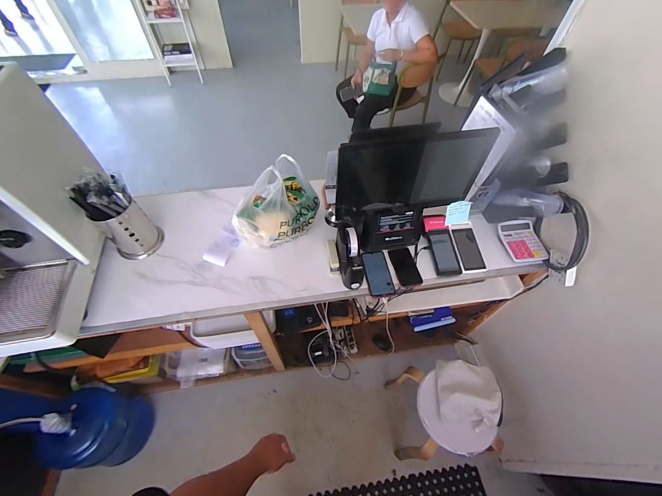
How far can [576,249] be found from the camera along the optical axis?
783 millimetres

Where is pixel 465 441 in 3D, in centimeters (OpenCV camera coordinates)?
(45.2, 65.2, 99.6)

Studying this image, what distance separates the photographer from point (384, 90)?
203.0cm

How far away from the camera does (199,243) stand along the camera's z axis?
989mm

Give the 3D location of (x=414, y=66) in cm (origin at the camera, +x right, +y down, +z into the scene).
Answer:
(53.8, -116.6, 190.0)

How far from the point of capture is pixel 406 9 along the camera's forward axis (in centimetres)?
174.0

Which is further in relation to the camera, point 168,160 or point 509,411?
point 168,160

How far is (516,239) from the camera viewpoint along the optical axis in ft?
3.172

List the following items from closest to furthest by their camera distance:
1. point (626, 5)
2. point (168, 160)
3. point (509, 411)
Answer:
point (626, 5), point (509, 411), point (168, 160)

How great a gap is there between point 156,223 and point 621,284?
1.350 meters

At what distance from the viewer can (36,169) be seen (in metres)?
0.680

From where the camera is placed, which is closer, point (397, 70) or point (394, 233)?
point (394, 233)

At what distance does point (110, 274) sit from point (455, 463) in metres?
1.546

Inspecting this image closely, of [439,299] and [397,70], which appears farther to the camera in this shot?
[397,70]

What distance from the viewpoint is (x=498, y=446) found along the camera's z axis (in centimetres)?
101.1

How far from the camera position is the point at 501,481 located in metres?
1.256

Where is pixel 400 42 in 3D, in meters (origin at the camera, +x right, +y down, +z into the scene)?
(0.433, -1.285, 1.855)

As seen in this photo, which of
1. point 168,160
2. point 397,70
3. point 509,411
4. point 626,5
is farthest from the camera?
point 168,160

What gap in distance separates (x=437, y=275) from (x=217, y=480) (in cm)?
72.7

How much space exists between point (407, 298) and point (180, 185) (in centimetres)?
192.1

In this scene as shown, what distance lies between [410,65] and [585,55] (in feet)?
4.347

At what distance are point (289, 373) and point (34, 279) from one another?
1.048 m

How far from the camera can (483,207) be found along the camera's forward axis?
102.9 cm
